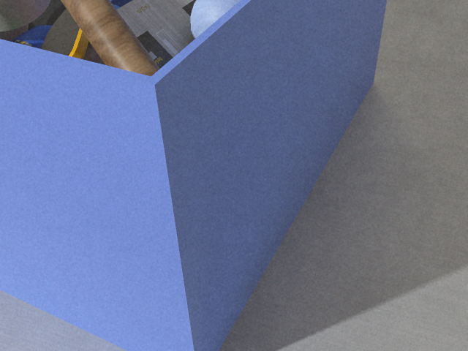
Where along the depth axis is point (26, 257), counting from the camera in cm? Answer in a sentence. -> Looking through the camera, point (26, 257) is about 34.1 centimetres away.
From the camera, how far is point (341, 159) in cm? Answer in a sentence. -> Point (341, 159) appears at a camera distance of 50.4 centimetres.
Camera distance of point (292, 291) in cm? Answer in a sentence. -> The distance between the lens and point (292, 291) is 39.1 centimetres.
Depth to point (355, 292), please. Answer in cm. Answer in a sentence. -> The range from the camera to point (355, 292) is 38.8 centimetres.
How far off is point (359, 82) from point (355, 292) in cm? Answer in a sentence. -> Measured point to point, point (355, 292) and point (359, 82) are 23.1 centimetres apart.
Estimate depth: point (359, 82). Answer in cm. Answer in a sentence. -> Measured from the camera, point (359, 82) is 53.2 centimetres away.
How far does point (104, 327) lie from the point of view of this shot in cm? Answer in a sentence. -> Point (104, 327) appears at a camera distance of 35.3 centimetres.
